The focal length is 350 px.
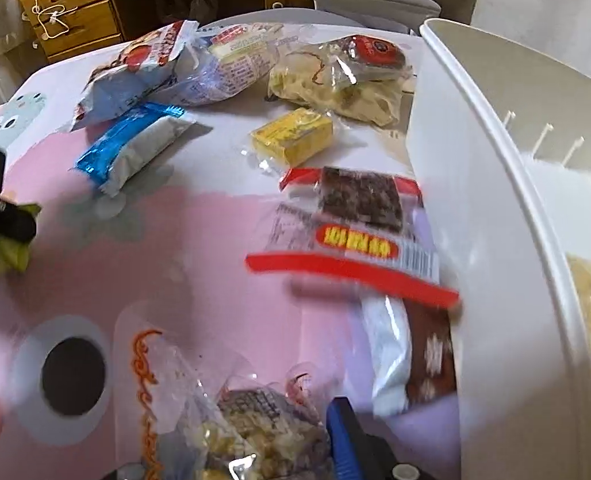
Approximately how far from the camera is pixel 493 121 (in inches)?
4.11

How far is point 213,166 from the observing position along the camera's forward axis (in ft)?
0.68

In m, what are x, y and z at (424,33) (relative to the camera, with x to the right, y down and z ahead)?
(0.065, -0.108, 0.148)

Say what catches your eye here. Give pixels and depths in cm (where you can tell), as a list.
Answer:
- clear-wrapped puffed-grain snack (255,464)
- red-edged dark snack (353,229): 14.4 cm
- blue packet (133,146): 19.5 cm
- white bin (496,218): 10.8 cm
- yellow packet (295,139): 19.3 cm

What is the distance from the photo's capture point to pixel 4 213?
0.429 ft

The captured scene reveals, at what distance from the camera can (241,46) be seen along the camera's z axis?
0.20m

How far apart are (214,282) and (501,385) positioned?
0.433 feet

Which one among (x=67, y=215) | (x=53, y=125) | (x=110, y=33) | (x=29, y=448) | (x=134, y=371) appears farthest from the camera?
(x=110, y=33)

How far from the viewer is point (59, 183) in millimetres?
208

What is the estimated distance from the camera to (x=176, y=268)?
0.17m

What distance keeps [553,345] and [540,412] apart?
0.77 inches

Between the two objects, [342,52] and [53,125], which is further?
[53,125]

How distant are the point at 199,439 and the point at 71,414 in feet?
0.32

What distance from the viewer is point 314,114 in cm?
20.8

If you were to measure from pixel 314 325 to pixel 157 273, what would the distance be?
0.08 m

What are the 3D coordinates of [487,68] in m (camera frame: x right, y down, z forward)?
(0.119, -0.113, 0.178)

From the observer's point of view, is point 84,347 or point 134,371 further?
point 84,347

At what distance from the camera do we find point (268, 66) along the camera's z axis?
0.713 feet
